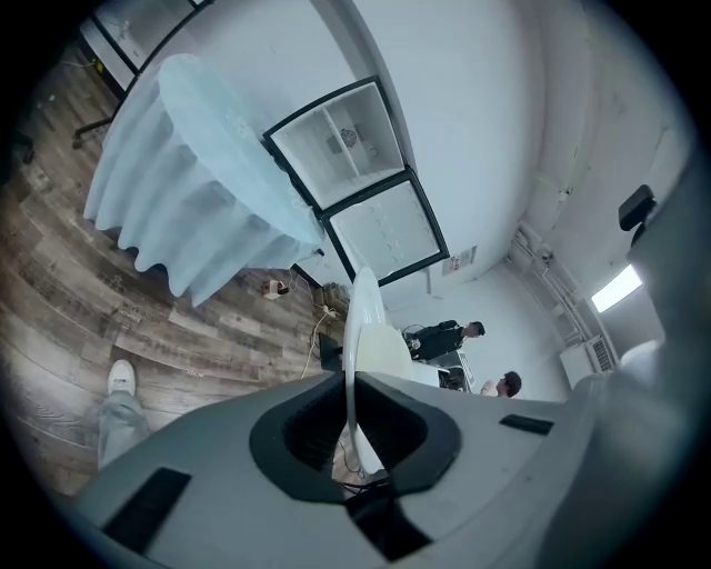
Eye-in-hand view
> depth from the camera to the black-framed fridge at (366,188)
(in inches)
From where the picture was taken, the black-framed fridge at (366,188) is about 26.1 in away.
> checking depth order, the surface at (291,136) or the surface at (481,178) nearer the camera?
Of the two, the surface at (291,136) and the surface at (481,178), the one nearest the camera is the surface at (291,136).
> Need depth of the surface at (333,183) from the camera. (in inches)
The range from the camera to the surface at (333,183) is 31.9 in.
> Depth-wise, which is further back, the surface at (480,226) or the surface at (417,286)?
Of the surface at (480,226) and the surface at (417,286), the one farther from the camera is the surface at (417,286).
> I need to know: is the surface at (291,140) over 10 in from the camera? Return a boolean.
True
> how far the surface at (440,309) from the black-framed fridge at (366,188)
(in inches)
The distance separating the surface at (440,309) and the black-framed fridge at (366,188) is roughly 100.6 in.
